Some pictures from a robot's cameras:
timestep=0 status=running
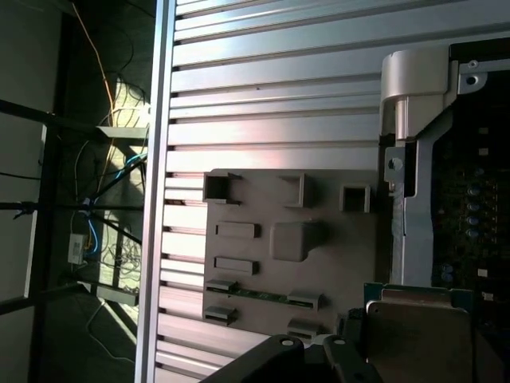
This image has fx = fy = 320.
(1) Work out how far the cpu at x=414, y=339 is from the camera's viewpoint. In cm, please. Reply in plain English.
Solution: The image puts the cpu at x=414, y=339 at a depth of 13 centimeters.
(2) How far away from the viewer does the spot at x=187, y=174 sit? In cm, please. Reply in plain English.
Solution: Seen from the camera, the spot at x=187, y=174 lies at a depth of 37 centimeters.
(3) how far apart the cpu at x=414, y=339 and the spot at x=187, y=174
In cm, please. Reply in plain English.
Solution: The segment joining the cpu at x=414, y=339 and the spot at x=187, y=174 has a length of 29 centimeters.
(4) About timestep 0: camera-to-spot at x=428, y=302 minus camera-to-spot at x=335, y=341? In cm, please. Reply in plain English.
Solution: Seen from the camera, the spot at x=428, y=302 lies further off than the spot at x=335, y=341 by about 2 centimeters.
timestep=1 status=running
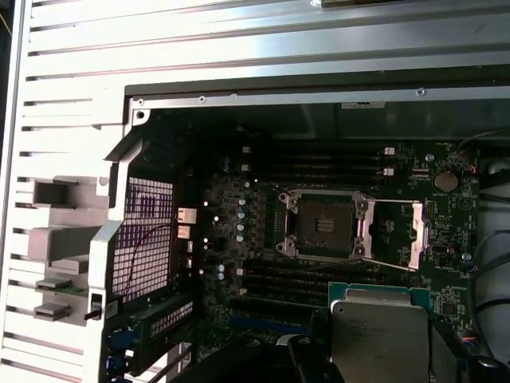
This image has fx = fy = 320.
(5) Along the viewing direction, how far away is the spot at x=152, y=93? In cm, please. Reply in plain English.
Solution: The camera is separated from the spot at x=152, y=93 by 21 centimeters.
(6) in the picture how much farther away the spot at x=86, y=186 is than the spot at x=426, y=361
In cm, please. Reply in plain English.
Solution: How much farther the spot at x=86, y=186 is than the spot at x=426, y=361 from the camera: 28 centimeters.
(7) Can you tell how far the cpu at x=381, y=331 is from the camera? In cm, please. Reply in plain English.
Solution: The camera is separated from the cpu at x=381, y=331 by 13 centimeters.
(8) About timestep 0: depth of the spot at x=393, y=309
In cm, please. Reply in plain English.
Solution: From where the picture was taken, the spot at x=393, y=309 is about 13 centimeters away.
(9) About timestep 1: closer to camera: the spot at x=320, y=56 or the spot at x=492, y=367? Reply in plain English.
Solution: Of the spot at x=320, y=56 and the spot at x=492, y=367, the camera is closer to the spot at x=492, y=367.
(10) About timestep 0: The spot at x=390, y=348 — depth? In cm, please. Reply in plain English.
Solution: The spot at x=390, y=348 appears at a camera distance of 13 centimeters.
